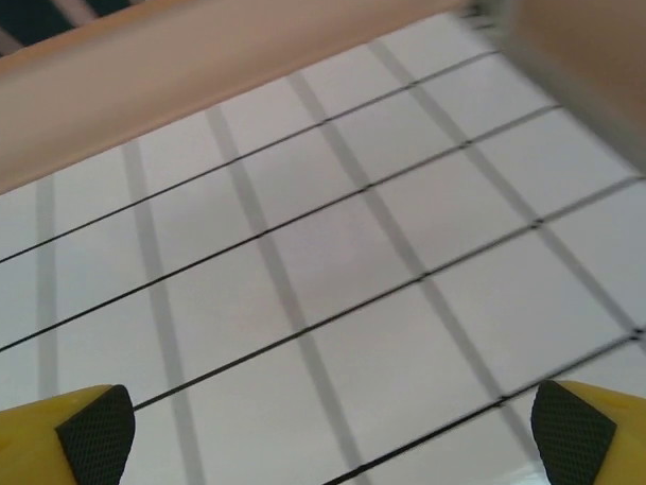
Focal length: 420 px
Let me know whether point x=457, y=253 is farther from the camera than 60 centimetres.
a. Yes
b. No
b. No

